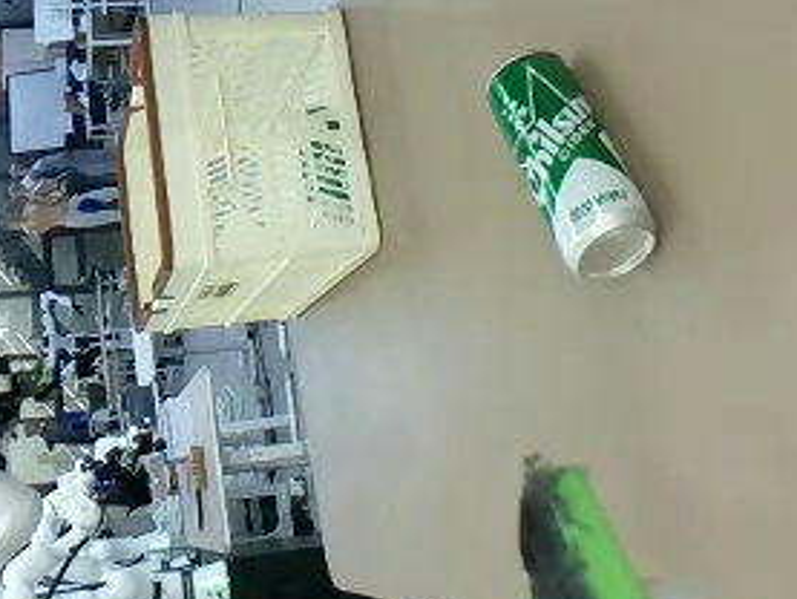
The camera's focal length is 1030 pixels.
Judging by the image, how wide do you think the can is?
5.1 centimeters

Which is at less depth: the can or the basket?
the can

If I drew a straight line from the basket near x=251, y=171 to the can near x=571, y=168, how long would it be?
46.0 centimeters

